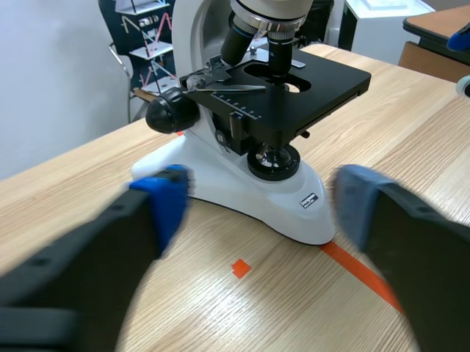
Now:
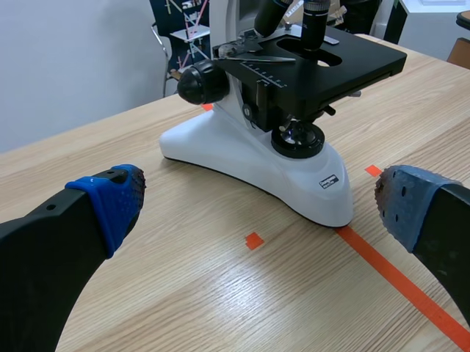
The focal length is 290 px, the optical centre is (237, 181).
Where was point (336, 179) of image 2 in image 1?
[316, 197]
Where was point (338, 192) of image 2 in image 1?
[319, 210]
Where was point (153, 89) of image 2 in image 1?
[117, 109]
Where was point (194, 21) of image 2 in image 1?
[153, 38]
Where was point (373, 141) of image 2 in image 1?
[344, 150]
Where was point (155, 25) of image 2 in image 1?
[113, 44]
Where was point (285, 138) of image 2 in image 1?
[261, 161]
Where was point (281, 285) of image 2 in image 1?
[274, 312]
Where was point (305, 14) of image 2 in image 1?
[271, 43]
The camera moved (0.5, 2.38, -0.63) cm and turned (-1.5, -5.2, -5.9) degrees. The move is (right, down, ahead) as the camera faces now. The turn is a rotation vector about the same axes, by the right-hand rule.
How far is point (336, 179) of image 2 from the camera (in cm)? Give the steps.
Same point in image 1: (316, 197)
Lens distortion: small
With the camera's turn undone = (316, 197) rotated by (1.5, 5.2, 5.9) degrees = (343, 199)
Parallax in y = 199 - 179 = 20 px
Pixels from centre = 199 - 181 = 18 px
Depth = (focal length * move down - pixels from centre * move ahead) / parallax = (290 * 2.38 - 18 * (-0.63)) / 20 = (690.2 - (-11.34)) / 20 = 701.54 / 20 = 35.1 cm
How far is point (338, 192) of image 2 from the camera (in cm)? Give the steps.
Same point in image 1: (319, 210)
Lens distortion: small
With the camera's turn undone = (319, 210) rotated by (1.5, 5.2, 5.9) degrees = (345, 213)
Parallax in y = 213 - 192 = 21 px
Pixels from centre = 213 - 181 = 32 px
Depth = (focal length * move down - pixels from centre * move ahead) / parallax = (290 * 2.38 - 32 * (-0.63)) / 21 = (690.2 - (-20.16)) / 21 = 710.36 / 21 = 33.8 cm
